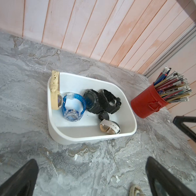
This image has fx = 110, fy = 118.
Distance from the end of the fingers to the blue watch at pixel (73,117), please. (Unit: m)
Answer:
0.175
